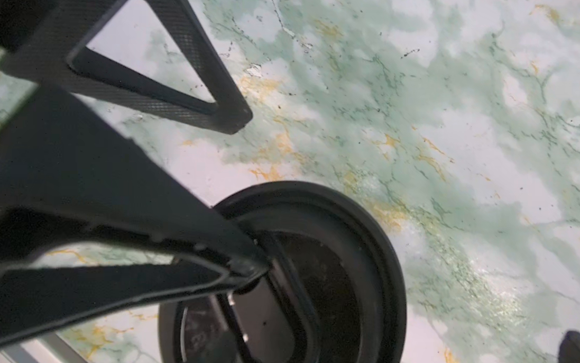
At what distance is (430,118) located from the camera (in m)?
0.23

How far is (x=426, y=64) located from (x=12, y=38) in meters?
0.21

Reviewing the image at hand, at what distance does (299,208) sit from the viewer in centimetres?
13.7

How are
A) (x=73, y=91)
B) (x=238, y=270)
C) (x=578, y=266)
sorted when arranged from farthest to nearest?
1. (x=578, y=266)
2. (x=73, y=91)
3. (x=238, y=270)

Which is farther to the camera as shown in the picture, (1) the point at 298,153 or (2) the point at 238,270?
(1) the point at 298,153

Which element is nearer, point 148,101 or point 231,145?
point 148,101

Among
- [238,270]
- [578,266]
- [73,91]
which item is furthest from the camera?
[578,266]

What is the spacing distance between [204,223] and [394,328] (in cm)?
7.7

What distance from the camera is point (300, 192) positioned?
0.14 m

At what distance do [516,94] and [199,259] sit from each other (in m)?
0.22

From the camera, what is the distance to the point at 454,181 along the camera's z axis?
8.80 inches

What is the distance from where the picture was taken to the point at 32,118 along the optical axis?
68 millimetres

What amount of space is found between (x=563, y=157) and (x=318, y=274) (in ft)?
0.64

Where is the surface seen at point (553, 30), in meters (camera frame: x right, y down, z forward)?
(0.187, -0.102, 0.210)

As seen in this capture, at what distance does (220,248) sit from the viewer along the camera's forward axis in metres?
0.10

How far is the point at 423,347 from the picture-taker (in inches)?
8.82

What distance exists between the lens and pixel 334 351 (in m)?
0.13

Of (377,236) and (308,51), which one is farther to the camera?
(308,51)

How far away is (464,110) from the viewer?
8.82 inches

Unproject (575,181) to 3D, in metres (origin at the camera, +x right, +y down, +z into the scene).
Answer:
(0.193, 0.002, 0.202)

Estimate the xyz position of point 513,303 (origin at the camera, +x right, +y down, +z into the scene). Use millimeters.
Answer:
(145, 77, 210)

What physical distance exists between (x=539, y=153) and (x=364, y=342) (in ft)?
0.59

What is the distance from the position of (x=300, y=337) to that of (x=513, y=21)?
0.24 m
